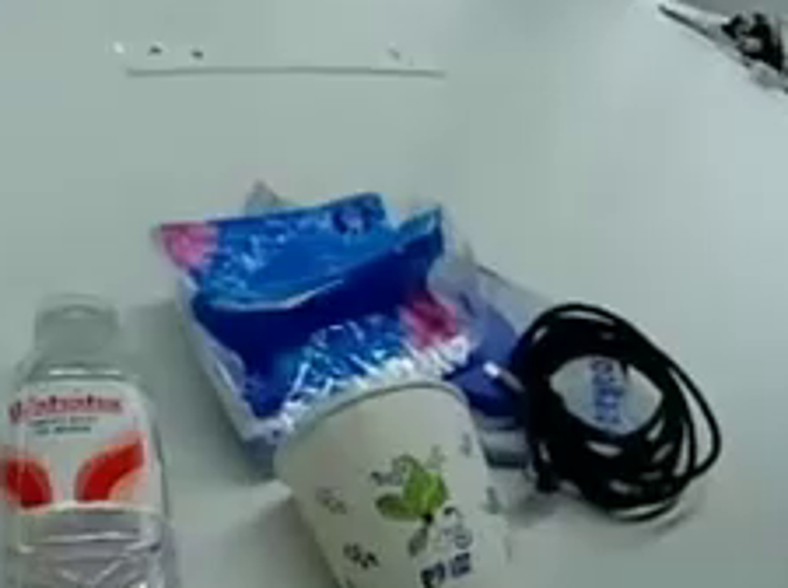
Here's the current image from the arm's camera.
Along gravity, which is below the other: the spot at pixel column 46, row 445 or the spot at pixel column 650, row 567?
spot at pixel column 650, row 567
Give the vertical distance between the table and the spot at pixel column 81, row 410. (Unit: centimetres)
5.6
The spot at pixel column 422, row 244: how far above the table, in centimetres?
5.4
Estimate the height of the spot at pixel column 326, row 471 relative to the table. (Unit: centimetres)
4.7
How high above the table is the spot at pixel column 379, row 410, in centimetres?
6.1
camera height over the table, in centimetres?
23.1
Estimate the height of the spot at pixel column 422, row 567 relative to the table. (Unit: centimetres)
5.0
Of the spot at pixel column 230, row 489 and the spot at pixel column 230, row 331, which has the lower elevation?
spot at pixel column 230, row 489
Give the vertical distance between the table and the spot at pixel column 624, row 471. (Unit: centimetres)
1.9
